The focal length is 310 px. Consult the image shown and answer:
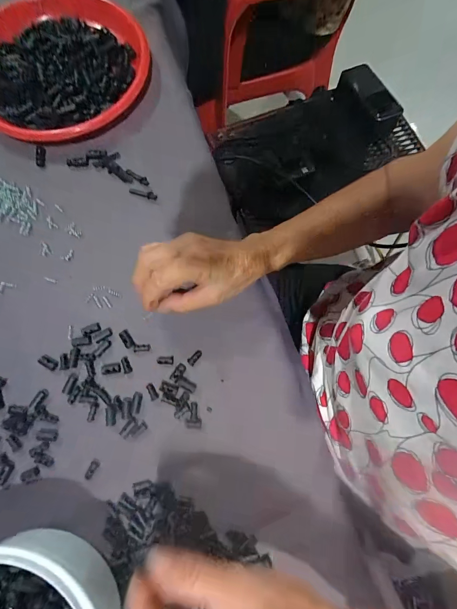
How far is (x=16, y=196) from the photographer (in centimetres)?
35.7

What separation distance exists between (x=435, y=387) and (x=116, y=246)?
324 millimetres

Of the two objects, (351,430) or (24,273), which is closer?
(351,430)

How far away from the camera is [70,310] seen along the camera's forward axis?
12.73 inches

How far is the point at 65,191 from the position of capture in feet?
1.197

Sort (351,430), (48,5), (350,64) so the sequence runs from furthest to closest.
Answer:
(350,64) → (48,5) → (351,430)

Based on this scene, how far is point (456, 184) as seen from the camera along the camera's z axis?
228 millimetres

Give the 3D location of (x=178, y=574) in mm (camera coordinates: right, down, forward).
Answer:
(-30, 159, 169)

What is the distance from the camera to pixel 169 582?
166 mm

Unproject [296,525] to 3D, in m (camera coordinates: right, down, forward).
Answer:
(0.062, 0.205, 0.273)

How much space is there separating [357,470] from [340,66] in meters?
0.808

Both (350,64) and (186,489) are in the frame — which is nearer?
(186,489)

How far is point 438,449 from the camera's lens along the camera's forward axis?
0.683ft

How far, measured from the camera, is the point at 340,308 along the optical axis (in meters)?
0.382

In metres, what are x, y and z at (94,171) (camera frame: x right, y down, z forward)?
(-0.162, -0.158, 0.374)

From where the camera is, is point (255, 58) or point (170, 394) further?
point (255, 58)

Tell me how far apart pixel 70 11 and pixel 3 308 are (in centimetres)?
39.9

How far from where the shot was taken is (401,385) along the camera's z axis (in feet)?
0.766

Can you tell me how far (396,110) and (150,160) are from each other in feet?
1.488

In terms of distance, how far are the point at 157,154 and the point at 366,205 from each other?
0.302 meters

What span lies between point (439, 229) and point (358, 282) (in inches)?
6.38

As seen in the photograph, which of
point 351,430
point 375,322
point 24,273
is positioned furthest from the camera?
point 24,273

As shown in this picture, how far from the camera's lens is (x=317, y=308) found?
16.05 inches
